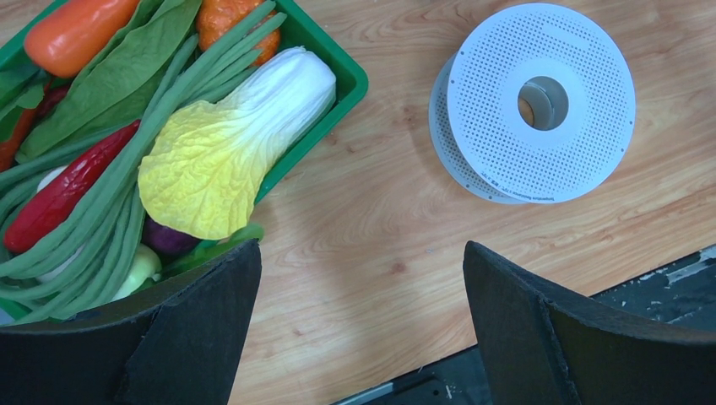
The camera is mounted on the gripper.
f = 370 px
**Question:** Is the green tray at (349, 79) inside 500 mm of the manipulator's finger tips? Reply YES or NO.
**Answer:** YES

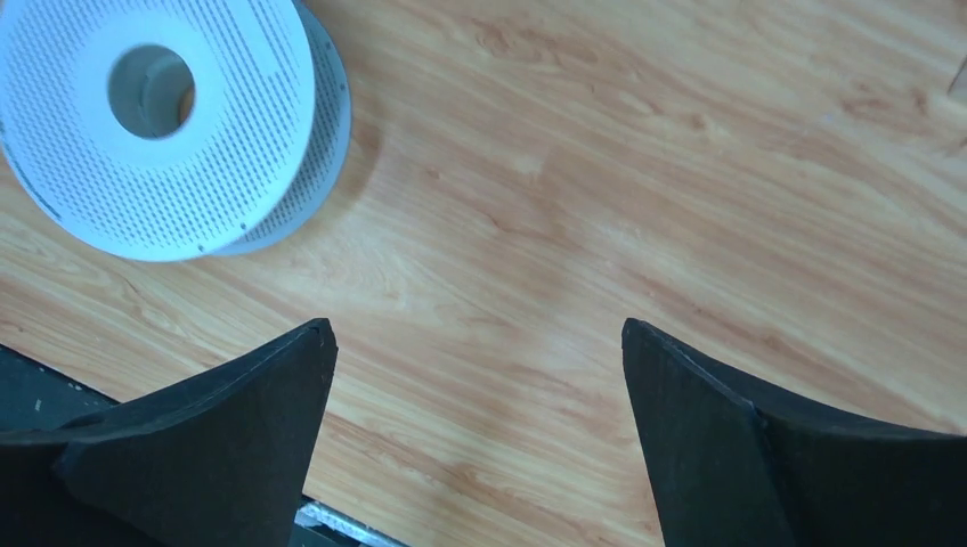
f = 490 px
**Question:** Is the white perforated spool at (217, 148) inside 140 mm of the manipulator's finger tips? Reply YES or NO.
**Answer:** NO

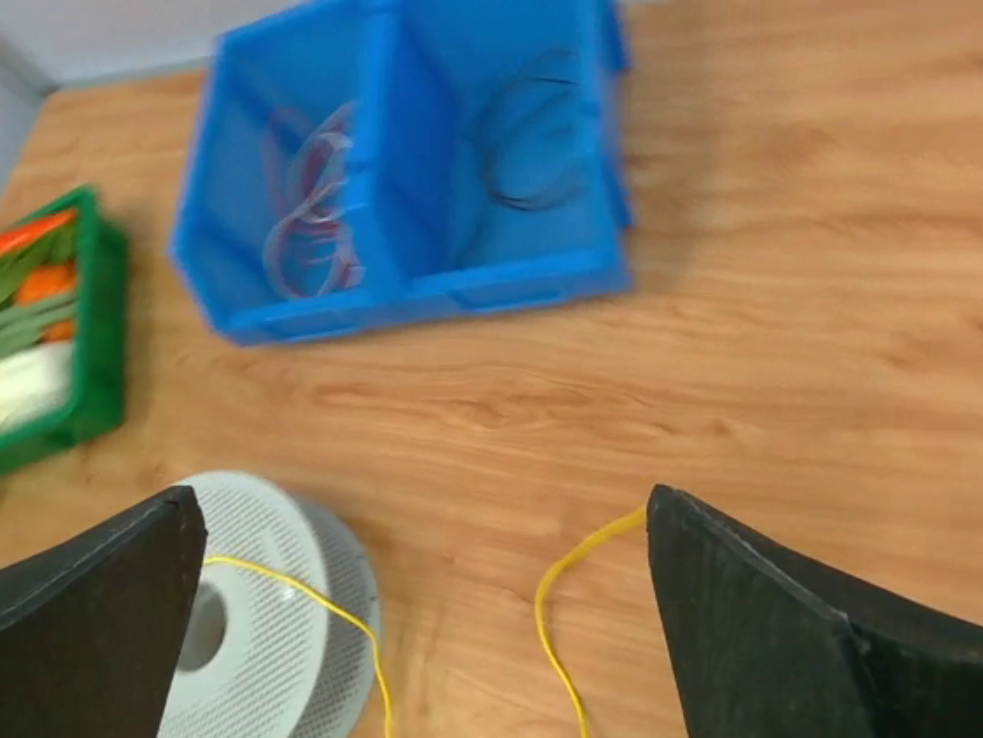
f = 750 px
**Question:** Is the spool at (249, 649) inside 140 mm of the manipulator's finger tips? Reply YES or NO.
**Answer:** NO

